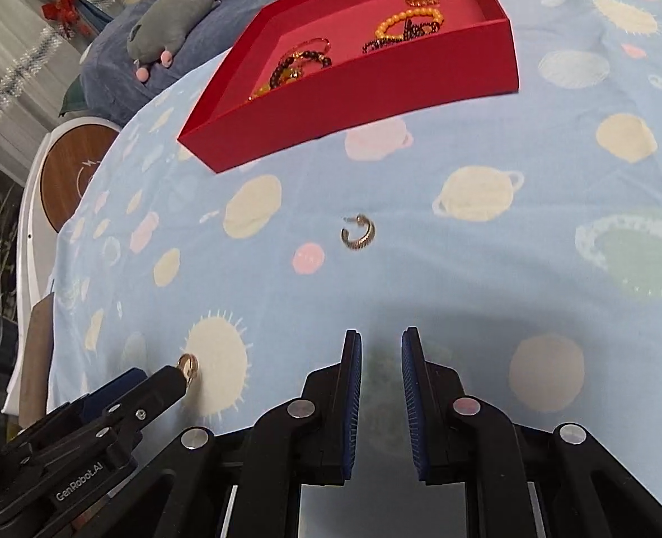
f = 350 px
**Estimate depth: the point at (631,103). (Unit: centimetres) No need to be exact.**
approx. 12 cm

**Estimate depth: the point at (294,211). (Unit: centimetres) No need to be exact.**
approx. 21 cm

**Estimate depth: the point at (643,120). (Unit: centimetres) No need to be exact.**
approx. 11 cm

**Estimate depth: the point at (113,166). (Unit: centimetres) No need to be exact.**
approx. 50 cm

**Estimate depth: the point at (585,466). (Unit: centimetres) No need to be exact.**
approx. 5 cm

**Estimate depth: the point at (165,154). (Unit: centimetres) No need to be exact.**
approx. 37 cm

